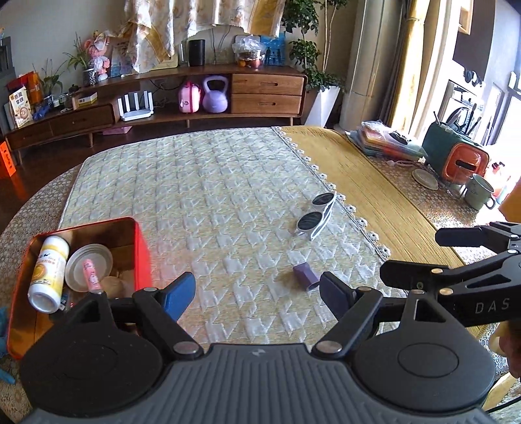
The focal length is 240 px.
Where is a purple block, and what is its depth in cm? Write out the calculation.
Pixel: (308, 280)
Opposite edges: (300, 263), (313, 289)
Apparent size = sqrt((313 - 300)^2 + (289 - 263)^2) = 29 px
Actual size ≈ 3.6 cm
Depth = focal length * actual size / apparent size = 240 * 3.6 / 29 = 29.8 cm
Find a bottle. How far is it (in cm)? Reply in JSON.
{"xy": [53, 271], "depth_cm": 21.0}
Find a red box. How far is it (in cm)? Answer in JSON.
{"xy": [120, 234], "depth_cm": 29.0}
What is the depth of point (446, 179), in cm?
51.8
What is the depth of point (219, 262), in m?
0.32
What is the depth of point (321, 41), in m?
1.40
